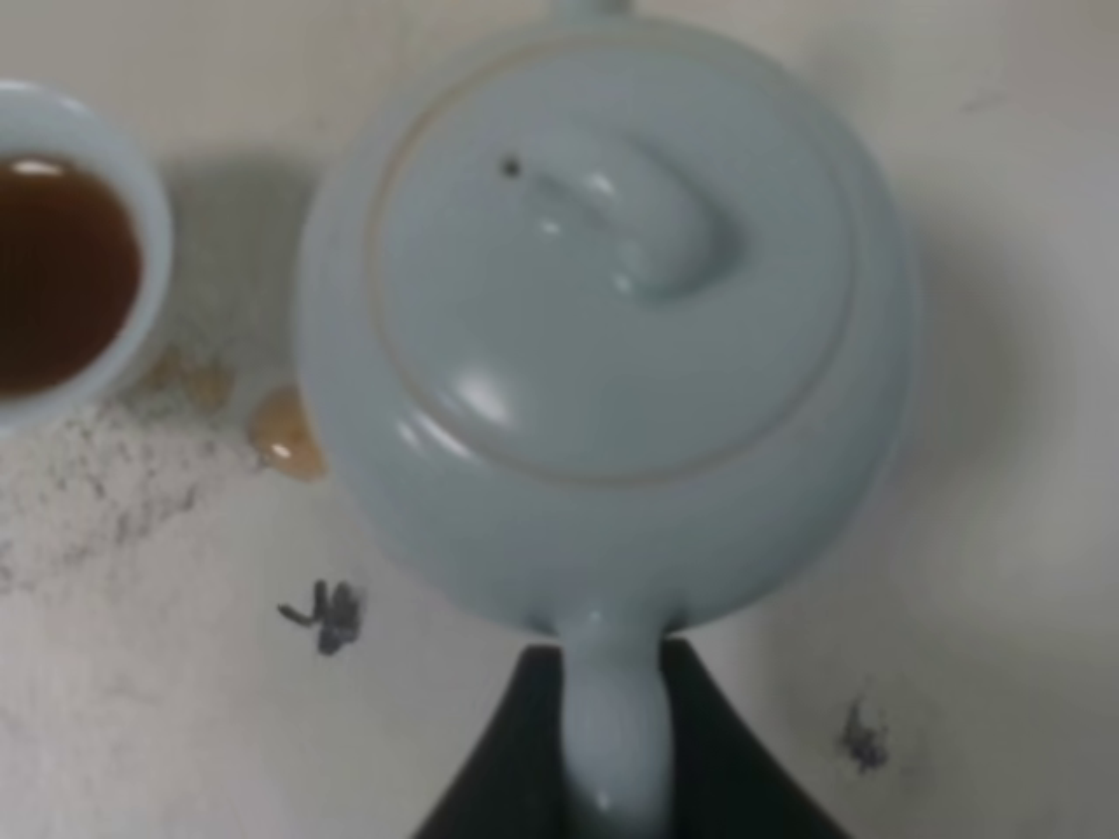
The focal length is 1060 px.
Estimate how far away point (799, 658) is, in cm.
19.3
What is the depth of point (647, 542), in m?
0.117
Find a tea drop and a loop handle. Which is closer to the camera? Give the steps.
Tea drop: at (285, 434), depth: about 20.2 cm
Loop handle: at (618, 736), depth: about 9.2 cm
Depths: 9.2 < 20.2
Answer: loop handle
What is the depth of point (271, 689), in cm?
11.0
